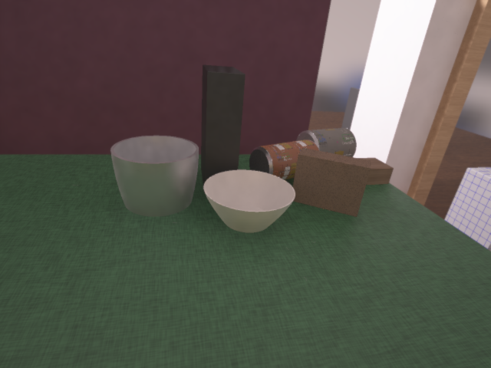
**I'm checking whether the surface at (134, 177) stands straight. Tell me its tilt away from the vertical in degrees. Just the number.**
3

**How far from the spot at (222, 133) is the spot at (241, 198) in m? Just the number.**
0.10

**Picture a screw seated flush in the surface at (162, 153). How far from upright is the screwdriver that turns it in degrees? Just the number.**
85

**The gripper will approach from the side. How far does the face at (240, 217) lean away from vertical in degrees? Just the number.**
27

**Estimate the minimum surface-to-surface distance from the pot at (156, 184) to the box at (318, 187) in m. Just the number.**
0.15

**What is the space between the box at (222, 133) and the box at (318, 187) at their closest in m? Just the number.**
0.09

